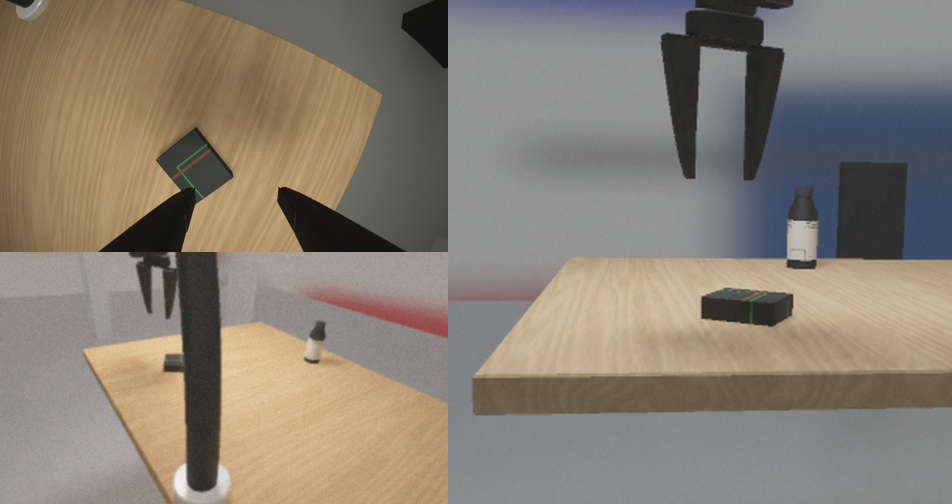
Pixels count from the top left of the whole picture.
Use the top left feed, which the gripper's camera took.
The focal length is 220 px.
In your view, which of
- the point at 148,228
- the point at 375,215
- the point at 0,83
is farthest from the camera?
the point at 375,215

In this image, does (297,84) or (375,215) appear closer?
(297,84)

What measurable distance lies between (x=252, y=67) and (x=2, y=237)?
69.9cm

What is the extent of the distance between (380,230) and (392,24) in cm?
139.2

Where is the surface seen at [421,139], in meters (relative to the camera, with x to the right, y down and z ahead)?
(1.369, 0.090, 1.110)

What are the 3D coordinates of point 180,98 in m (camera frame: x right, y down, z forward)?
(-0.057, -0.036, 0.286)

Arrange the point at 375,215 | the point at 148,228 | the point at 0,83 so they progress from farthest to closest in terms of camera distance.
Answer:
the point at 375,215, the point at 0,83, the point at 148,228

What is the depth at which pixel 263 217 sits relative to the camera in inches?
11.99

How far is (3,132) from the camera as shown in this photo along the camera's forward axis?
286 millimetres

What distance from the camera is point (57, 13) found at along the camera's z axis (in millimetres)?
267

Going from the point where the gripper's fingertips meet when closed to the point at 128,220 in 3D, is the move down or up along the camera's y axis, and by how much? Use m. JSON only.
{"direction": "down", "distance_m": 0.098}

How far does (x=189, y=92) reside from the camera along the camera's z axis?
28.5cm

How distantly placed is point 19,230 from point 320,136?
0.64m

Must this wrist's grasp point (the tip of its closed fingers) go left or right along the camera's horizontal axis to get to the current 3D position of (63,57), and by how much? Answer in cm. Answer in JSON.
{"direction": "left", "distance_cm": 26.3}

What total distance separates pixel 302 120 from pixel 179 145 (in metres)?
0.17

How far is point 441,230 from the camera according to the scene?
1.21 metres

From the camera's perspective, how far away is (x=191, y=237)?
0.31 meters

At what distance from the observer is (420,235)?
120.0cm

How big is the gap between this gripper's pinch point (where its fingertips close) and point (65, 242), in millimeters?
392

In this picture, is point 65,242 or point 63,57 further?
point 65,242

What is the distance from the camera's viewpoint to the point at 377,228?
1.17 meters

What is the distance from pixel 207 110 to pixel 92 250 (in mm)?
327

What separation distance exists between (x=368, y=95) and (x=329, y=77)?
7.4 centimetres

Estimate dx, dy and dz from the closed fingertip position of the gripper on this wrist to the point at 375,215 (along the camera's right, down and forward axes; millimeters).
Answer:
(997, 543, 1003)

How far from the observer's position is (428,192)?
3.793 ft

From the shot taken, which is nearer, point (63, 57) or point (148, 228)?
point (148, 228)

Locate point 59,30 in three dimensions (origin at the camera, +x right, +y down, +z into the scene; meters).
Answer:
(-0.270, -0.156, 0.271)
